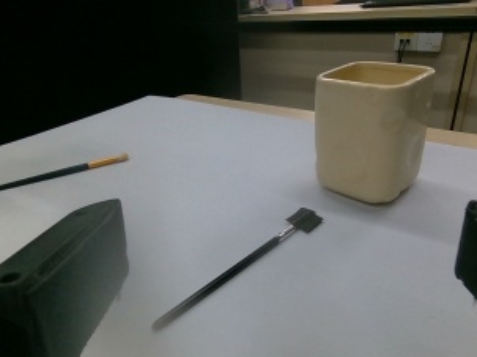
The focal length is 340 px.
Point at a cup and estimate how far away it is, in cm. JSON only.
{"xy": [373, 131], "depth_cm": 27.3}
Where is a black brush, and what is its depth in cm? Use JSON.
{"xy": [238, 269], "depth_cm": 25.4}
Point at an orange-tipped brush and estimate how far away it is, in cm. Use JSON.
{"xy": [60, 172], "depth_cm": 42.1}
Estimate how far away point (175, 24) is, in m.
1.26
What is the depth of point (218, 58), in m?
1.42
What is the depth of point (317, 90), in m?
0.29
